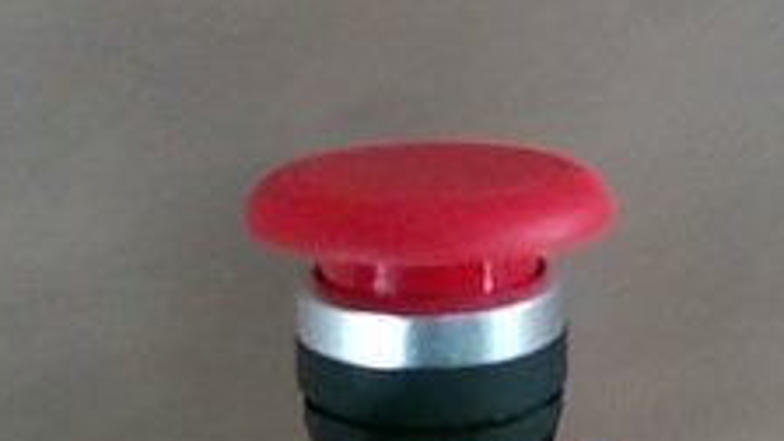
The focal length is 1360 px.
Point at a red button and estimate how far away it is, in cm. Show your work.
Pixel: (414, 225)
Edges: (250, 227), (603, 227)
Size in the image = 603 - 250 = 353 px
True size ≈ 3.8 cm
Depth = focal length × true size / size in the image = 1360 × 3.8 / 353 = 14.6 cm
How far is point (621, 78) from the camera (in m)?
0.219
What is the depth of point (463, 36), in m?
0.217
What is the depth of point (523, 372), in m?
0.141
